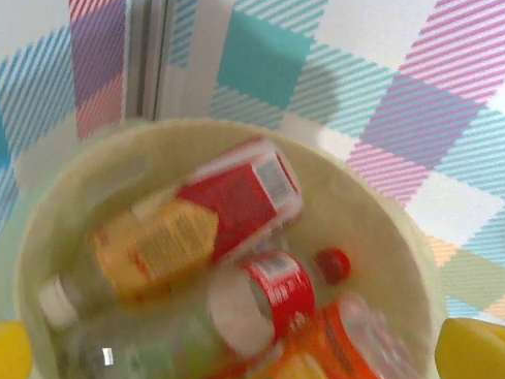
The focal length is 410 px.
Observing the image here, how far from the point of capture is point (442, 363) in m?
0.09

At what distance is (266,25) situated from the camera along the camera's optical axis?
0.41 metres

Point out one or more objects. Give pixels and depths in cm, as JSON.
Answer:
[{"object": "bottles", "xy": [235, 198], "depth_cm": 26.1}]

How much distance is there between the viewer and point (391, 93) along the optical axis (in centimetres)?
41.4

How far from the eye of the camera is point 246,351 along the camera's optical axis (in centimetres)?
26.2

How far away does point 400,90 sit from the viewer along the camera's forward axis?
1.341 feet

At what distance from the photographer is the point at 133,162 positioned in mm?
322

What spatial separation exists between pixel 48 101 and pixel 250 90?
0.22m

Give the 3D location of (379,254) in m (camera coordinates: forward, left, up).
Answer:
(0.317, -0.097, -0.050)

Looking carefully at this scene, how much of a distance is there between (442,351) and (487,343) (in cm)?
1.7

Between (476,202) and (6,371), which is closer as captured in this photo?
(6,371)

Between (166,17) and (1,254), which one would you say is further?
(166,17)

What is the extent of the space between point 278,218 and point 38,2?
0.22 m

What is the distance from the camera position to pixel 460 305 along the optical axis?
0.57 meters

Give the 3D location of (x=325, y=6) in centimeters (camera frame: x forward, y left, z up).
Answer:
(38.0, -6.8, 17.0)

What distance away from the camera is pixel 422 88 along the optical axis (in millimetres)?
402

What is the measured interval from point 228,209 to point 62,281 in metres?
0.12
